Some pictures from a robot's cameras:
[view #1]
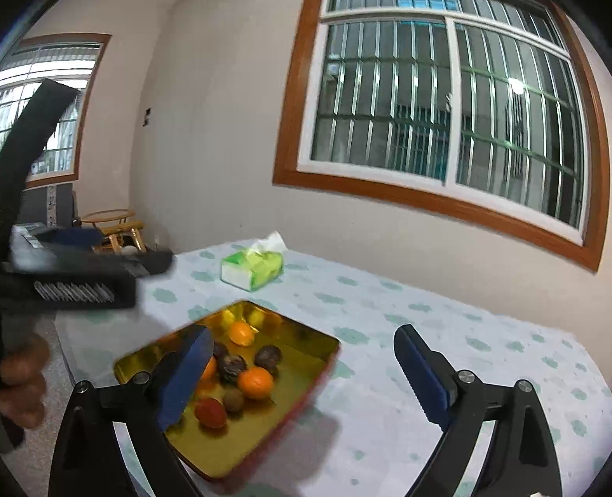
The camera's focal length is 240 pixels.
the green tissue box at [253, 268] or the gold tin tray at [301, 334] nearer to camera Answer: The gold tin tray
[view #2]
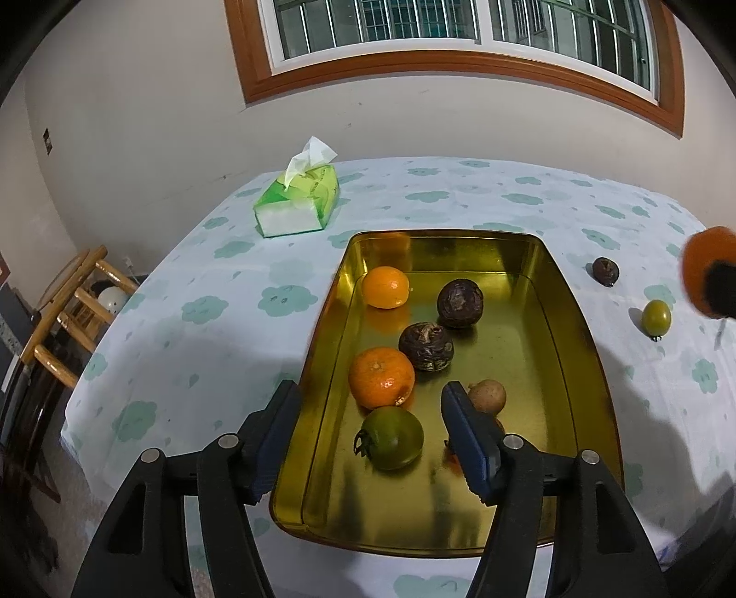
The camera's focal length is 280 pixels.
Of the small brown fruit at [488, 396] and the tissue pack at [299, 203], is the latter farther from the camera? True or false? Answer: True
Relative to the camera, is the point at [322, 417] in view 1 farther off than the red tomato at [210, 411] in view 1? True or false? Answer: True
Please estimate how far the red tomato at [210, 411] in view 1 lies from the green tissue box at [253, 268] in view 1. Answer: ~13.2 inches
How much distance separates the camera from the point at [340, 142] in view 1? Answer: ~44.3 inches
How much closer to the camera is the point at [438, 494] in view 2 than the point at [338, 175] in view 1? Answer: 31.0 inches
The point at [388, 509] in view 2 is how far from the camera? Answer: ~5.3 inches
